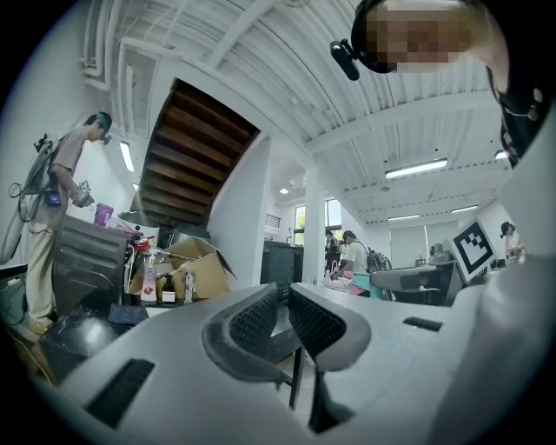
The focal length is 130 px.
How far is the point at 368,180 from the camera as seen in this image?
258.6 centimetres

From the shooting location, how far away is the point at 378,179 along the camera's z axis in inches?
97.69

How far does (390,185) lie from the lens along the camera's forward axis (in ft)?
7.798

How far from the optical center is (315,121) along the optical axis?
1.503 metres

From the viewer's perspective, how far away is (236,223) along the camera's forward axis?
160.8cm

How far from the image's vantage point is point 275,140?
1606 mm

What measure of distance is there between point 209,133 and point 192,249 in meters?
1.429

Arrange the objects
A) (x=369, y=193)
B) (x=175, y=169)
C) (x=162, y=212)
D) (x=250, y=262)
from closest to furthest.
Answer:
(x=250, y=262), (x=175, y=169), (x=162, y=212), (x=369, y=193)

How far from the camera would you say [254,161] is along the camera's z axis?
5.733 ft

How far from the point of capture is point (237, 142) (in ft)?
5.497

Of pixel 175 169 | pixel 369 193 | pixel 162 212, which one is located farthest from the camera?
pixel 369 193

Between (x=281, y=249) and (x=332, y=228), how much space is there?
4.007m

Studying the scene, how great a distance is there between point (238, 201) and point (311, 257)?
1.251 meters

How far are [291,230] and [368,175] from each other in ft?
9.659

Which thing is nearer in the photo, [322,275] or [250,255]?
[250,255]

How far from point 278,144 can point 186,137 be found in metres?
1.255

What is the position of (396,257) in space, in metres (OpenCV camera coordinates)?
(4.881, 1.510, 4.276)

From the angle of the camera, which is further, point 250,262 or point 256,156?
point 256,156

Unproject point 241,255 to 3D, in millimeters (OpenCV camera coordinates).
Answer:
(-413, 366, 1368)

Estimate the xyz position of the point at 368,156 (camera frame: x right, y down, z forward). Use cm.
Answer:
(159.5, -116.8, 192.7)

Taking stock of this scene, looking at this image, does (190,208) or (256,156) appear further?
(190,208)

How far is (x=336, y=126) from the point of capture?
152.0 cm

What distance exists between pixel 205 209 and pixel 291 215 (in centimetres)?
313.2
